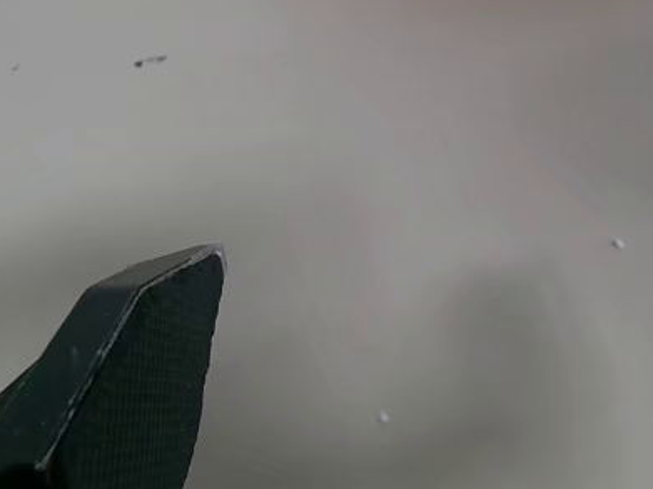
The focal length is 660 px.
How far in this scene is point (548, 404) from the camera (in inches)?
5.14

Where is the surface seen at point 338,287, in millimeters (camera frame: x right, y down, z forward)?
(3, 10, 154)

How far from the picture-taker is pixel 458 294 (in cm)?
15.0

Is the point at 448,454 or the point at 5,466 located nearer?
the point at 5,466

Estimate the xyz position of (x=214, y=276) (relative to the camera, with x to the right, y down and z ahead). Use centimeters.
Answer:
(-1.6, 0.5, 10.1)

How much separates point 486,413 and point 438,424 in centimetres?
1.0

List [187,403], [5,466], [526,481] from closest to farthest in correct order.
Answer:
[5,466]
[187,403]
[526,481]

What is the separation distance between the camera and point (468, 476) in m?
0.126

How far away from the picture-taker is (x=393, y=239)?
0.161 m

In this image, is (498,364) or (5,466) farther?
(498,364)

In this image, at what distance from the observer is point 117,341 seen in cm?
7.1

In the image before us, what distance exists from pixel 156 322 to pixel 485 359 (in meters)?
0.083

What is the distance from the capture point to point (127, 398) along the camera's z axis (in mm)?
71

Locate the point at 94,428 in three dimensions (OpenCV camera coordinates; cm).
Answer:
(-2.2, 1.7, 6.6)

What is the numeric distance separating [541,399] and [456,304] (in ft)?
0.094

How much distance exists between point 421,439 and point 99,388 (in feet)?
0.265

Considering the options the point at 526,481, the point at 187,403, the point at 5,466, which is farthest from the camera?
the point at 526,481

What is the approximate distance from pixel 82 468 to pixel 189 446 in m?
0.024

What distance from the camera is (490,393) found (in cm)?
13.5

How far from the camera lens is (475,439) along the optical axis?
0.427ft

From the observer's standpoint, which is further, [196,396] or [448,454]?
[448,454]

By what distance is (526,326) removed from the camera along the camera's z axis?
0.143m
